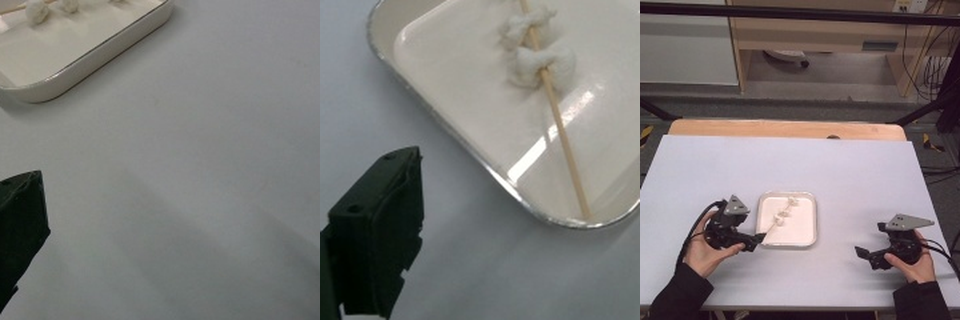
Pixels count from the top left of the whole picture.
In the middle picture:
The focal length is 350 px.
d(the thin wooden skewer seen at [563, 145], the point at [615, 229]) - 4cm
the thin wooden skewer seen at [563, 145] z distance from camera - 15cm
Euclidean the point at [541, 27]–the point at [404, 29] - 7cm
the point at [506, 261] ↔ the point at [346, 223] distance - 8cm
